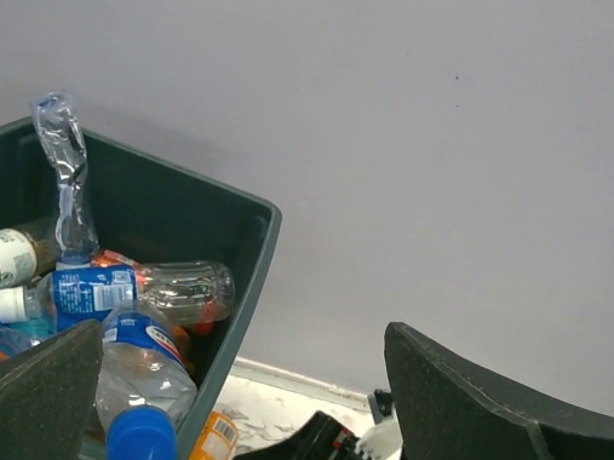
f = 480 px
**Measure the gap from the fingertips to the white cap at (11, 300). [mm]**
Estimated at 336 mm.

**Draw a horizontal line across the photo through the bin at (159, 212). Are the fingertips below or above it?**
In the photo, the fingertips are below the bin at (159, 212).

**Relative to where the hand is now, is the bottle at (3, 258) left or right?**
Left, no doubt.

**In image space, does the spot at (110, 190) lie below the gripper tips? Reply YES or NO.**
NO.

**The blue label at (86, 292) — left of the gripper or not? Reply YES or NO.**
YES

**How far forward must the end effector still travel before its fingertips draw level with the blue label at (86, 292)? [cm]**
About 17 cm along the axis.

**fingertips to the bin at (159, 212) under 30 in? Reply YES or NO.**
YES

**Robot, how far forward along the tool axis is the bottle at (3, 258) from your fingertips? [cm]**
I'd say 20 cm.

